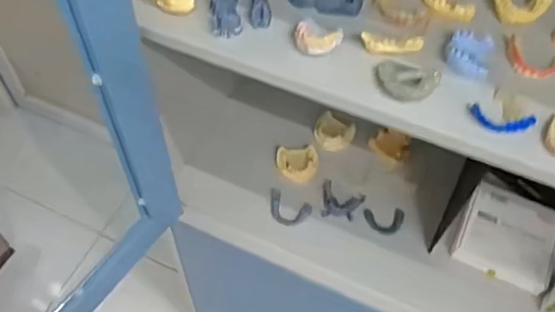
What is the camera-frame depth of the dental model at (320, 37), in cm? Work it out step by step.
Edges: (292, 37), (343, 37)
Actual size parallel to the image plane ≈ 5.3 cm
Apparent size = 343 - 292 = 51 px
Focal length ≈ 520 px
Depth = focal length × actual size / apparent size = 520 × 5.3 / 51 = 54.0 cm
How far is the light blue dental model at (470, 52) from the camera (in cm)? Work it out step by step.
Edges: (444, 55), (494, 55)
Actual size parallel to the image plane ≈ 5.1 cm
Apparent size = 494 - 444 = 50 px
Depth = focal length × actual size / apparent size = 520 × 5.1 / 50 = 53.0 cm
